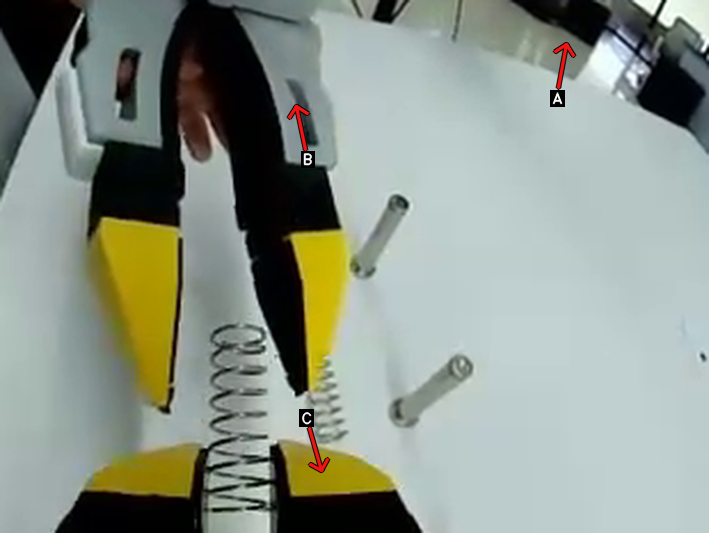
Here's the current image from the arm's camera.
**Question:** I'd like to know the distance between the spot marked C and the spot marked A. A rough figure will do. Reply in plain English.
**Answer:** The distance from the spot marked C to the spot marked A is 492 cm.

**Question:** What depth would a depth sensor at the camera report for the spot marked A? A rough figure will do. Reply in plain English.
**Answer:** The depth at the spot marked A is 400 cm.

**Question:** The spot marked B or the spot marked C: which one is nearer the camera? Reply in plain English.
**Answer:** The nearer to the camera, of the spot marked B and the spot marked C, is the spot marked C.

